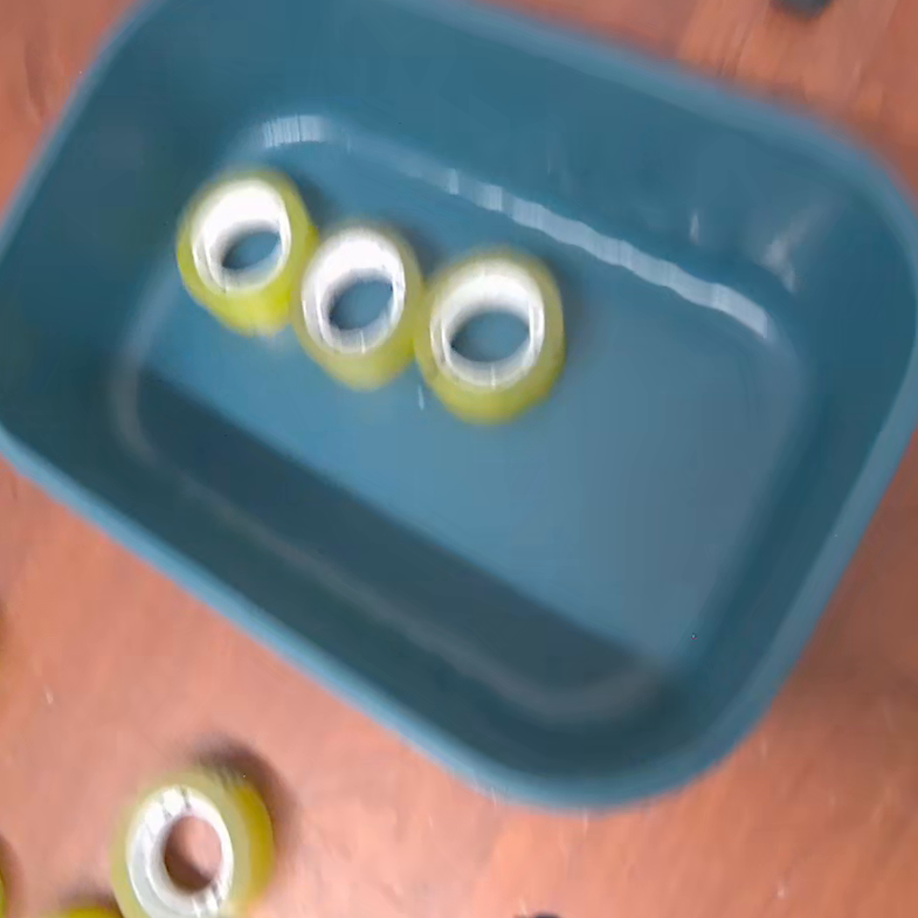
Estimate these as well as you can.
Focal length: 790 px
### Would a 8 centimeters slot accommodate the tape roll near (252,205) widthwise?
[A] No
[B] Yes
[B] Yes

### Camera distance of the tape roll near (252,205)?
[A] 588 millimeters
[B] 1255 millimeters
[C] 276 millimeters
[C] 276 millimeters

